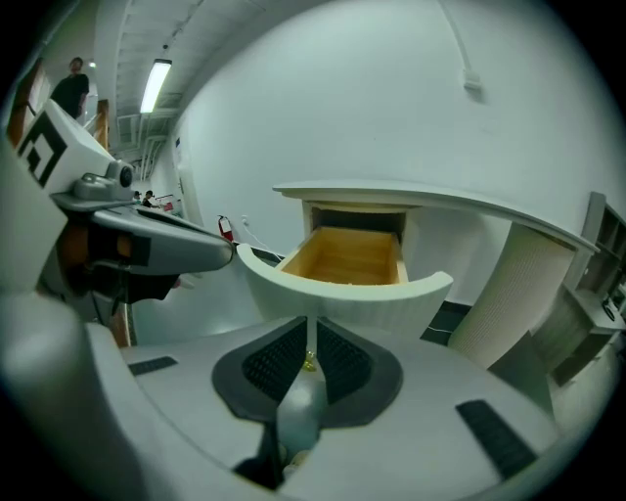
The camera is separated from the spot at [290, 257] by 30 cm.
The depth of the spot at [436, 255] is 68 cm.
Of the spot at [250, 159] and the spot at [200, 316], nearest the camera position is the spot at [200, 316].
From where the picture was taken, the spot at [301, 168] is about 92 cm away.
The front-to-back separation from the spot at [389, 117] back to the spot at [319, 175] is 33 cm.
